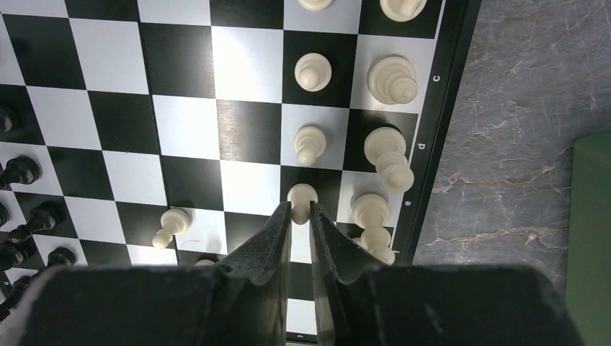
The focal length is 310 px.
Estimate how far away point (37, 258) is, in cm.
20.5
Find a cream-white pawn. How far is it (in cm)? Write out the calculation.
Location: (308, 140)
Opposite edges: (297, 154), (321, 131)
Size in the image = √((321 − 297)² + (154 − 131)²) = 33 px
Physical size ≈ 1.6 cm
Distance from the camera = focal length × physical size / size in the image = 310 × 1.6 / 33 = 15.0 cm
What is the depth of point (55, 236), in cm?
19.5
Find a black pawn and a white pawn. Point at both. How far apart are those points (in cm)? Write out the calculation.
Black pawn: at (21, 169), depth ≈ 16.6 cm
White pawn: at (174, 218), depth ≈ 17.0 cm
Gap across the image ≈ 8.5 cm
Depth gap = 17.0 − 16.6 = 0.4 cm
Total distance = √(gap across the image² + depth gap²) = √(8.5² + 0.4²) = 8.5 cm
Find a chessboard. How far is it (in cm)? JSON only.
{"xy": [151, 90], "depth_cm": 14.7}
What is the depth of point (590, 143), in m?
0.149
